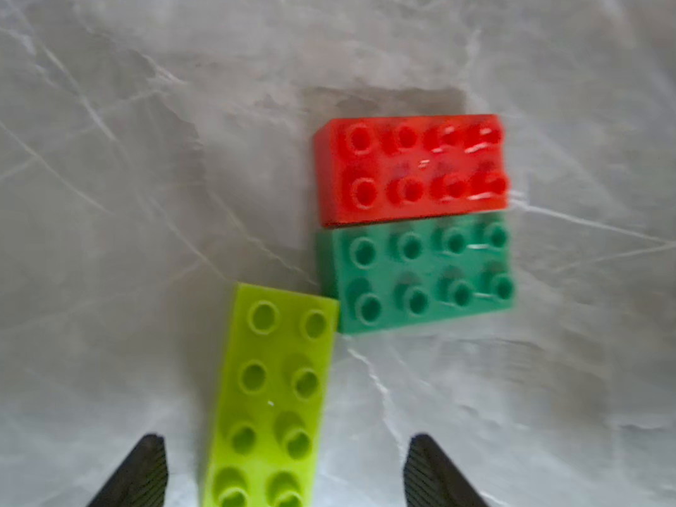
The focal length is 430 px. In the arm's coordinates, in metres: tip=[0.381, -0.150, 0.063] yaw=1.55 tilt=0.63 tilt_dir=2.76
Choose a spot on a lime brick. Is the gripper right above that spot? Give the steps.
Lime brick: pixel (269, 404)
Where the gripper would land: (258, 415)
Error right in the picture ≈ 0.003 m
Error up in the picture ≈ 0.002 m
Picture right, in the arm's axes = (cos(yaw), sin(yaw)) = (cos(1.55), sin(1.55)) = (0.021, 1.000)
Picture up, in the arm's axes = (-sin(yaw), cos(yaw)) = (-1.000, 0.021)
Move = error right × picture right + error up × picture up = 0.003 × (0.021, 1.000) + 0.002 × (-1.000, 0.021) = (-0.002, 0.003) m
New position = tip + move = (0.381, -0.150) + (-0.002, 0.003) = (0.379, -0.147) m
Distance to move = √((-0.002)² + 0.003²) = 0.004 m
Lined up (within 0.02 m)? 0.004 < 0.02, so yes
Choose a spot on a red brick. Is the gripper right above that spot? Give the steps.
Red brick: pixel (410, 167)
Where the gripper would land: (258, 415)
Error right in the picture ≈ 0.053 m
Error up in the picture ≈ 0.072 m
Picture right, in the arm's axes = (cos(yaw), sin(yaw)) = (cos(1.55), sin(1.55)) = (0.021, 1.000)
Picture up, in the arm's axes = (-sin(yaw), cos(yaw)) = (-1.000, 0.021)
Move = error right × picture right + error up × picture up = 0.053 × (0.021, 1.000) + 0.072 × (-1.000, 0.021) = (-0.071, 0.055) m
New position = tip + move = (0.381, -0.150) + (-0.071, 0.055) = (0.310, -0.095) m
Distance to move = √((-0.071)² + 0.055²) = 0.090 m
Lined up (within 0.02 m)? 0.090 ≥ 0.02, so no
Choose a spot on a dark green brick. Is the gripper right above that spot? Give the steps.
Dark green brick: pixel (417, 274)
Where the gripper would land: (258, 415)
Error right in the picture ≈ 0.054 m
Error up in the picture ≈ 0.038 m
Picture right, in the arm's axes = (cos(yaw), sin(yaw)) = (cos(1.55), sin(1.55)) = (0.021, 1.000)
Picture up, in the arm's axes = (-sin(yaw), cos(yaw)) = (-1.000, 0.021)
Move = error right × picture right + error up × picture up = 0.054 × (0.021, 1.000) + 0.038 × (-1.000, 0.021) = (-0.037, 0.055) m
New position = tip + move = (0.381, -0.150) + (-0.037, 0.055) = (0.344, -0.095) m
Distance to move = √((-0.037)² + 0.055²) = 0.066 m
Lined up (within 0.02 m)? 0.066 ≥ 0.02, so no
